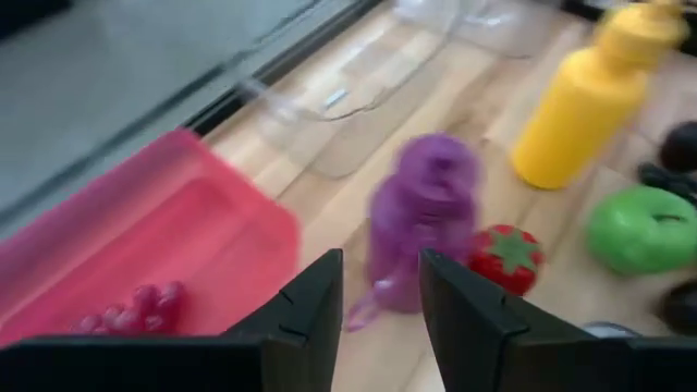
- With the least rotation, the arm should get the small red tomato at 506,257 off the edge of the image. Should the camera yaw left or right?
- Left
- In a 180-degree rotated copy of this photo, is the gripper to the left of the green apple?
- No
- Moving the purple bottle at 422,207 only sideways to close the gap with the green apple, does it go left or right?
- Right
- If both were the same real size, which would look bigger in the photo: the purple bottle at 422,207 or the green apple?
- The purple bottle
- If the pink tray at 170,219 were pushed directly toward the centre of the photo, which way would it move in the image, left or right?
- Right
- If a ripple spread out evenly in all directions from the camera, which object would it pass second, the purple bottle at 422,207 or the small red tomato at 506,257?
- The small red tomato
